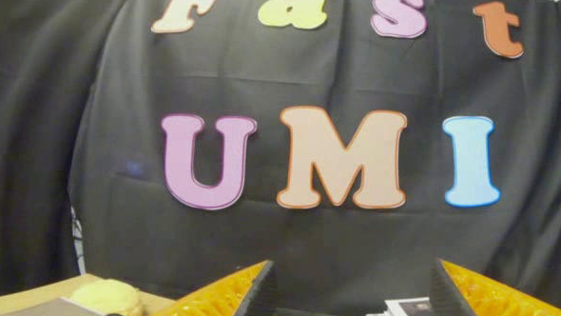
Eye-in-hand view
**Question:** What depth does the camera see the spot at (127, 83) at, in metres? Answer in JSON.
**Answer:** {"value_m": 1.074}

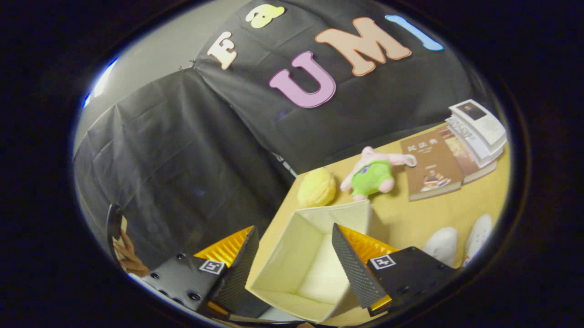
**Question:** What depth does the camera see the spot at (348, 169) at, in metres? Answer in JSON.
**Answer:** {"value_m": 0.629}

